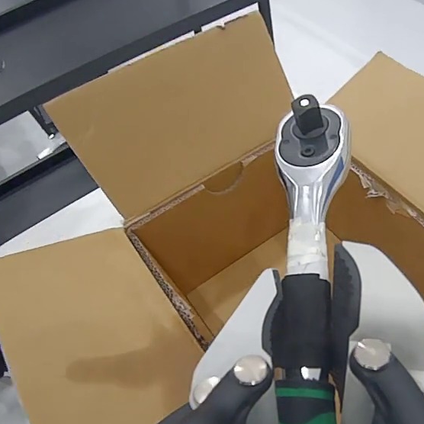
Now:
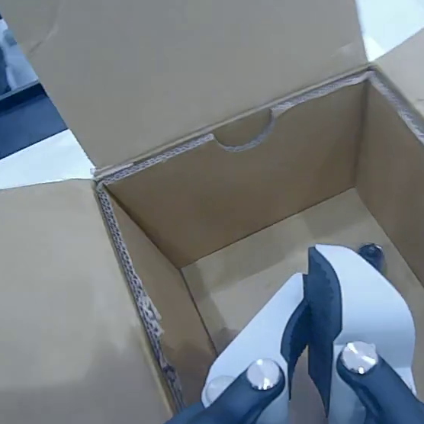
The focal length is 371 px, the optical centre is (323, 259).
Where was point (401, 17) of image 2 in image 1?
[332, 70]
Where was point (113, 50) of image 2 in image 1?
[131, 138]
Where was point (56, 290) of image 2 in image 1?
[117, 299]
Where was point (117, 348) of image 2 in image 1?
[167, 328]
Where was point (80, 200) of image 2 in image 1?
[118, 241]
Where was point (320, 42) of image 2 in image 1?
[268, 112]
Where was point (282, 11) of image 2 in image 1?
[240, 96]
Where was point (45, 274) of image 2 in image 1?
[107, 291]
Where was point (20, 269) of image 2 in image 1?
[89, 289]
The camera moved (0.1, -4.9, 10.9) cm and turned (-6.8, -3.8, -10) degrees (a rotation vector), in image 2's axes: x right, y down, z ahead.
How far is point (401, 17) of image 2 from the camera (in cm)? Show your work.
Same point in image 1: (332, 70)
Lens distortion: too large to triangulate
Estimated depth: about 146.2 cm
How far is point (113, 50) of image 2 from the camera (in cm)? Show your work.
Same point in image 1: (131, 138)
Lens distortion: too large to triangulate
Estimated depth: about 22.2 cm
